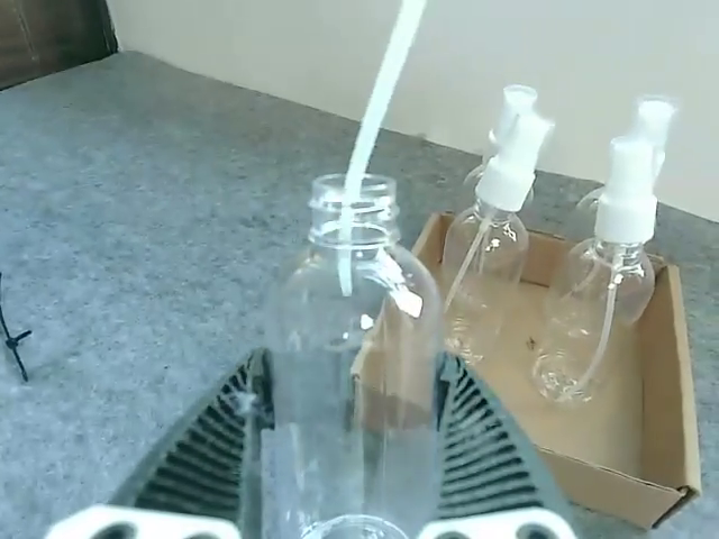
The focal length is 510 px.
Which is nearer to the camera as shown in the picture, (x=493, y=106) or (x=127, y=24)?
(x=493, y=106)

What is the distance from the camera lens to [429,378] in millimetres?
114

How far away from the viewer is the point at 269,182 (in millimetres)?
447

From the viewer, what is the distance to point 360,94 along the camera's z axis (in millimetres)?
526

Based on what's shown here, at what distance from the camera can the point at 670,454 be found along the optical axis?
22.6cm

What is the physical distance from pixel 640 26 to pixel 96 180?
453mm

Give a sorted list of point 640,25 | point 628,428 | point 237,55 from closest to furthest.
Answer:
point 628,428 < point 640,25 < point 237,55

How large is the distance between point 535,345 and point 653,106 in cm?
14.7

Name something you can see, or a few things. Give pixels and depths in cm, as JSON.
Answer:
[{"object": "open bottle", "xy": [349, 338], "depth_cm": 10.9}]

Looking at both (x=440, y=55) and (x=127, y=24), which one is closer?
(x=440, y=55)

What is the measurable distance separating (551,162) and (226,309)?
12.32 inches

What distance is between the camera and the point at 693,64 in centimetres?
36.2

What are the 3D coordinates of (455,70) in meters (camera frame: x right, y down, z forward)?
(0.076, -0.181, 0.459)

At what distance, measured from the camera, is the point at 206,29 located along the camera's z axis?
1.937 feet

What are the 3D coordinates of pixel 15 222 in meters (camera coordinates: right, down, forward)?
(-0.278, -0.037, 0.395)

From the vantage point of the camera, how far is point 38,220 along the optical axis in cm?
39.8

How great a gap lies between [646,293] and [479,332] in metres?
0.089

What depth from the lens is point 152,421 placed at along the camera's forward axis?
0.877 ft
